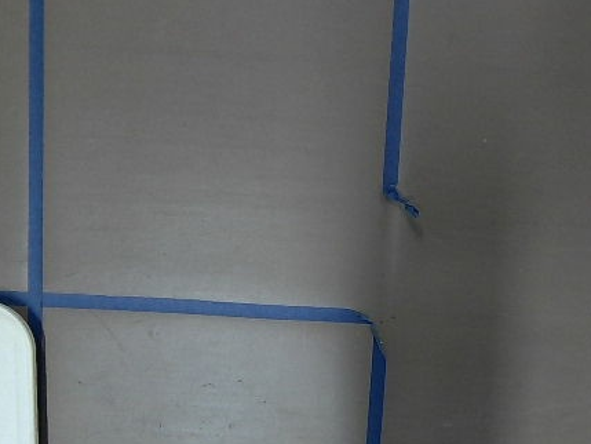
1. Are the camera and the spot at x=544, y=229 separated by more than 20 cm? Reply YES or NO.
YES
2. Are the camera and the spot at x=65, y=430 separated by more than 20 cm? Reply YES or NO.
YES
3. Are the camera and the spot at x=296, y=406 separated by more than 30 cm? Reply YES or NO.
YES
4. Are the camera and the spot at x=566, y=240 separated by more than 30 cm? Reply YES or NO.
YES
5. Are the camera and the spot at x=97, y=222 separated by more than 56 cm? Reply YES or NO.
NO
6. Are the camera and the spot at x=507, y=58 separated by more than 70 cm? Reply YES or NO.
NO
